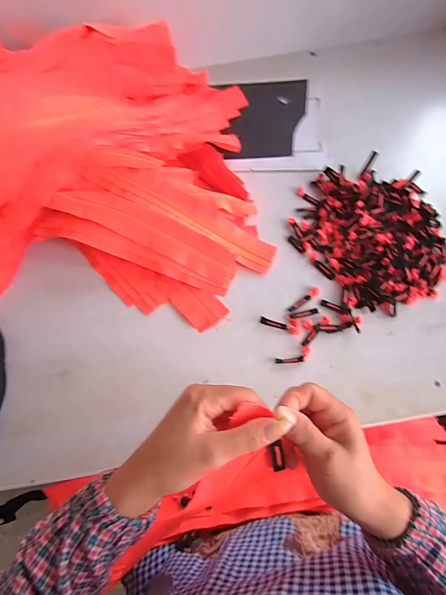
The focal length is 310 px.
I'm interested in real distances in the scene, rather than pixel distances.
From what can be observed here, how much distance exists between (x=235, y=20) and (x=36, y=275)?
787mm

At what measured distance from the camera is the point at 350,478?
0.724 ft

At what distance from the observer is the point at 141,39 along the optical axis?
0.655 m

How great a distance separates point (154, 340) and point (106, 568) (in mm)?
322

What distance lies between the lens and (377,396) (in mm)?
430

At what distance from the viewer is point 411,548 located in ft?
0.719

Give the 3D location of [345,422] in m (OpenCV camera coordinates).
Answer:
(0.104, 0.106, 0.238)

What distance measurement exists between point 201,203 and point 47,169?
0.887 feet

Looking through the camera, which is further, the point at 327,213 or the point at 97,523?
the point at 327,213

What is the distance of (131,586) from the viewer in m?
0.375

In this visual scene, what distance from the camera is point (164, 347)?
0.514 m

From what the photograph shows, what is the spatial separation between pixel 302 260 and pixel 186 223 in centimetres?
21.2

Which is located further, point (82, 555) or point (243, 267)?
point (243, 267)

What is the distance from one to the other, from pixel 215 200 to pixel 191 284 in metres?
0.156

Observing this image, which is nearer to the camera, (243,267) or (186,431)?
(186,431)

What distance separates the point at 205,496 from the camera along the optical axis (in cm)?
41.5

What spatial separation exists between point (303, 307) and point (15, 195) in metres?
0.533

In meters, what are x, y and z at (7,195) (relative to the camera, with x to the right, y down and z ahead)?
(-0.366, -0.167, 0.593)

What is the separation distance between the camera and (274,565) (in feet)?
0.968

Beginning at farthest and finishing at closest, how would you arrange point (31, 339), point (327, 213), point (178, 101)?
1. point (178, 101)
2. point (327, 213)
3. point (31, 339)

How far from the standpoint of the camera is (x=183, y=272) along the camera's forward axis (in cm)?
54.7

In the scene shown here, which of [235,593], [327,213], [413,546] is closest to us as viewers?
[413,546]

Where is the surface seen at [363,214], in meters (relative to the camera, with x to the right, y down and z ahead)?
(0.254, -0.144, 0.554)
